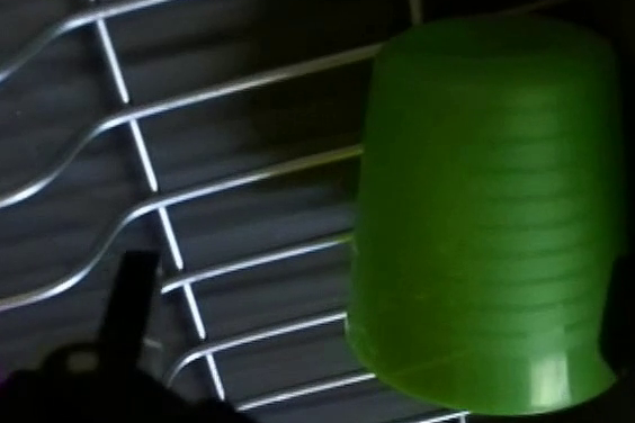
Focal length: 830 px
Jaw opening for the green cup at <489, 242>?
Roughly 63 millimetres.

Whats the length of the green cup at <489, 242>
99 millimetres or so.

